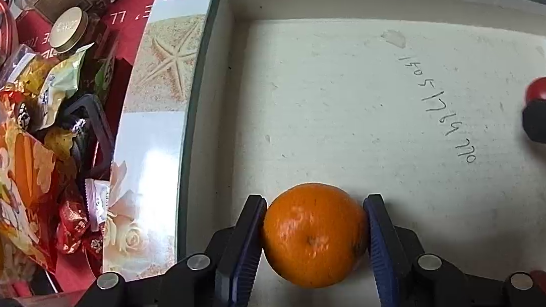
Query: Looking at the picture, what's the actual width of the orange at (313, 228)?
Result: About 0.035 meters.
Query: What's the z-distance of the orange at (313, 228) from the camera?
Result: That's 0.095 meters.
